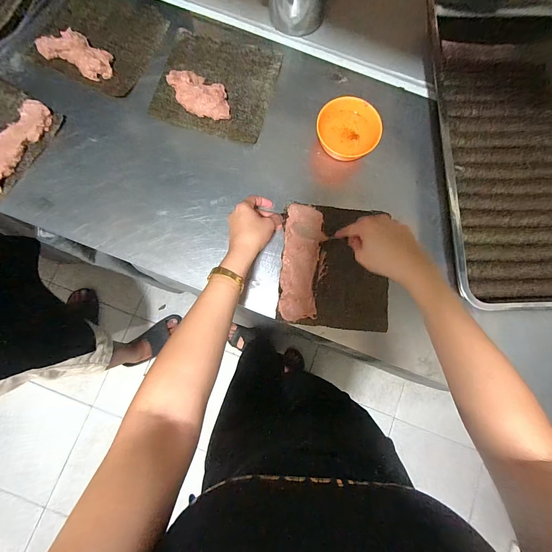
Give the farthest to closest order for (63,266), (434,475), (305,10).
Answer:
1. (63,266)
2. (434,475)
3. (305,10)

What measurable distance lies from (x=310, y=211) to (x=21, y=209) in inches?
18.61

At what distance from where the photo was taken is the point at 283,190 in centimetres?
51.2

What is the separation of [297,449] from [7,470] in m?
1.482

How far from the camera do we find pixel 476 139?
51.1 centimetres

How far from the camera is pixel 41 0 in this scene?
1.724 feet

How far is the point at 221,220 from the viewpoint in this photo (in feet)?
1.621

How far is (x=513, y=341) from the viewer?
490 millimetres

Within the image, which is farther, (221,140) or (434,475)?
(434,475)

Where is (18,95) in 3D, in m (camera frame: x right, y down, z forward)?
(-0.456, -0.319, 0.516)

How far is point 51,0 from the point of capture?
1.746ft

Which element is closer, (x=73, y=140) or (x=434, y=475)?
(x=73, y=140)

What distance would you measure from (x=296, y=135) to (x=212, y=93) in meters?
0.159

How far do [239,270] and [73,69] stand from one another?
49.7 centimetres

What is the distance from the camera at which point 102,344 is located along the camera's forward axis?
86.6 centimetres

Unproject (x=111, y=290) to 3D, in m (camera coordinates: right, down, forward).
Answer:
(-0.714, 0.062, 1.263)

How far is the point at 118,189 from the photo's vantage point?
1.660 ft

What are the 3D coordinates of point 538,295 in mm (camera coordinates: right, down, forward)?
(427, 32, 473)

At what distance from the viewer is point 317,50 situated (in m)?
0.555

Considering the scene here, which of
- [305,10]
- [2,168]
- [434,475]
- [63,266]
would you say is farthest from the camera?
[63,266]

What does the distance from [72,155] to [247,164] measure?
0.306 m

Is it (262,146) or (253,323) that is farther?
(253,323)

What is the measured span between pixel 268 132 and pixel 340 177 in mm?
153
